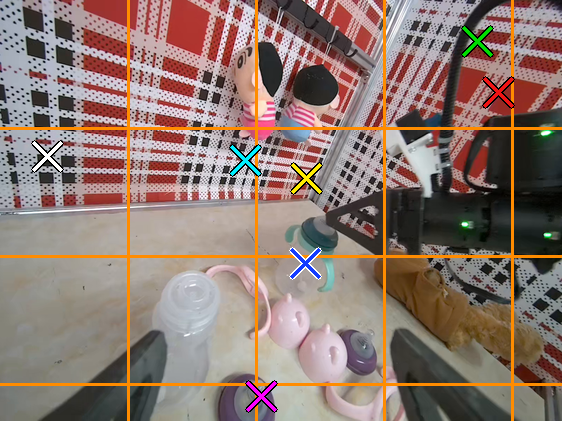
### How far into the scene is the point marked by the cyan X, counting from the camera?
69.2 centimeters

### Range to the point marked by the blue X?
41.9 centimeters

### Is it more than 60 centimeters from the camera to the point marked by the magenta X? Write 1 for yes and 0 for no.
0

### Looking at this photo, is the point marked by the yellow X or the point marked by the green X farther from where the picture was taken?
the point marked by the yellow X

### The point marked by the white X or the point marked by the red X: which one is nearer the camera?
the point marked by the white X

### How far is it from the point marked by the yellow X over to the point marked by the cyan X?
29.3 centimeters

